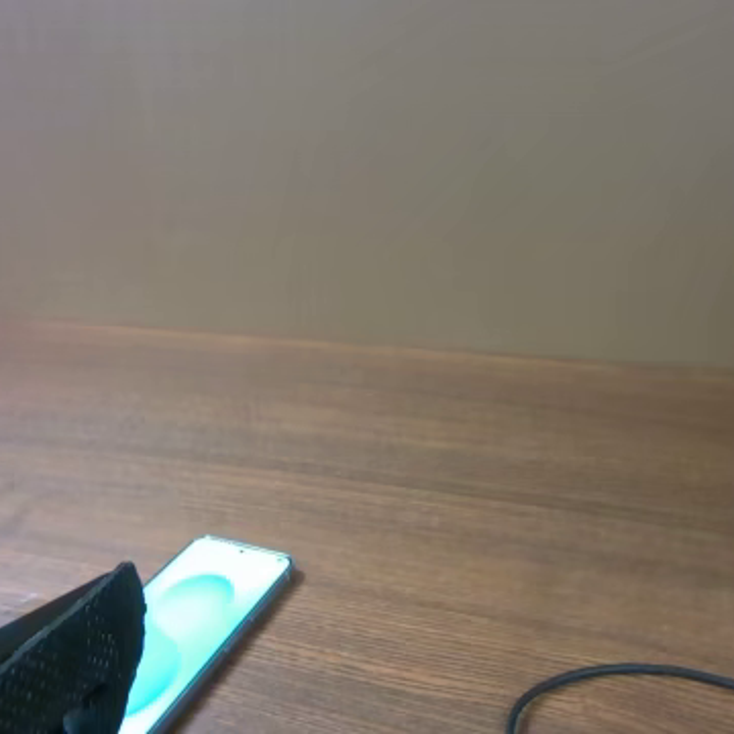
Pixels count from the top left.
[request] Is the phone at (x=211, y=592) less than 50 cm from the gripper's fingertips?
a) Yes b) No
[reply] a)
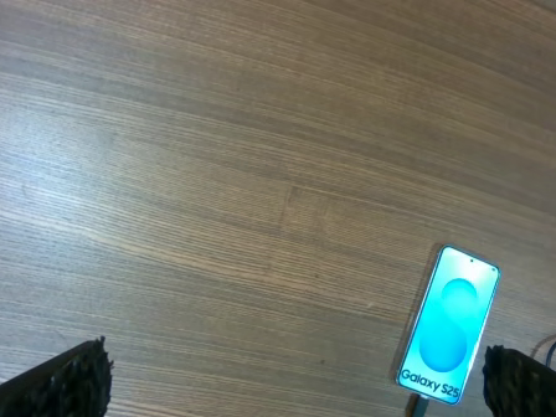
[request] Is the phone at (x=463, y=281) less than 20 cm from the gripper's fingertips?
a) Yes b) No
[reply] b)
